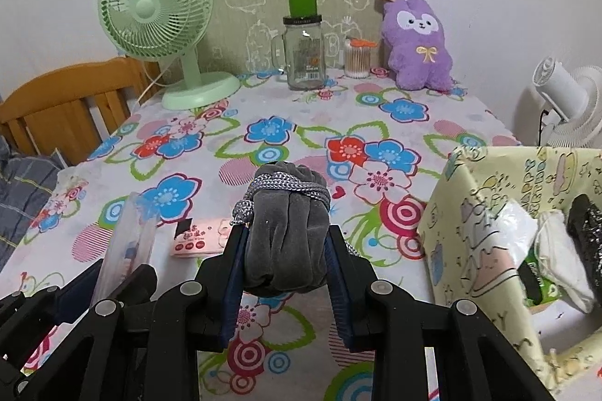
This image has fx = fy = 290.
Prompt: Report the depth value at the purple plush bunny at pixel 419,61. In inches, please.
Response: approx. 18.4 inches

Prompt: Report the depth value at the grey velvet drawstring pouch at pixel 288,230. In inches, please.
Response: approx. 4.2 inches

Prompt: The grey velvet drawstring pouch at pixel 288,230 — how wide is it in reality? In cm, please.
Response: approx. 3.1 centimetres

